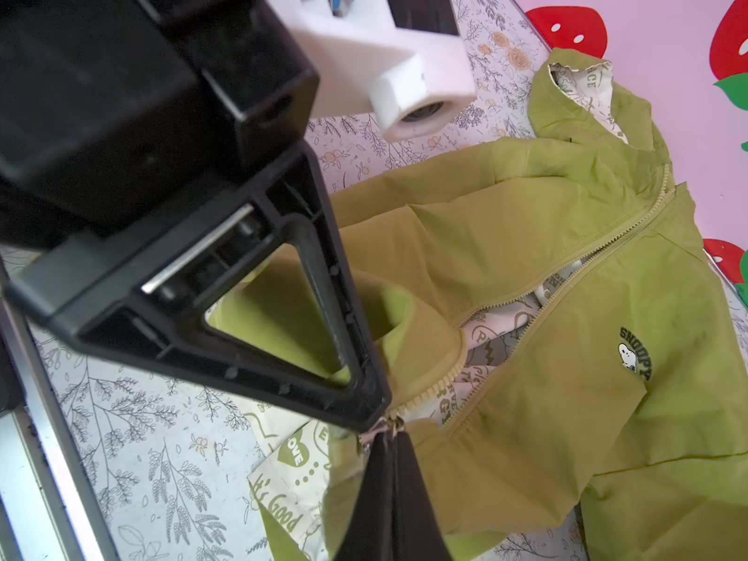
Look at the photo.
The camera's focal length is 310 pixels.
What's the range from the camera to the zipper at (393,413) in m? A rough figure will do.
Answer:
~0.10 m
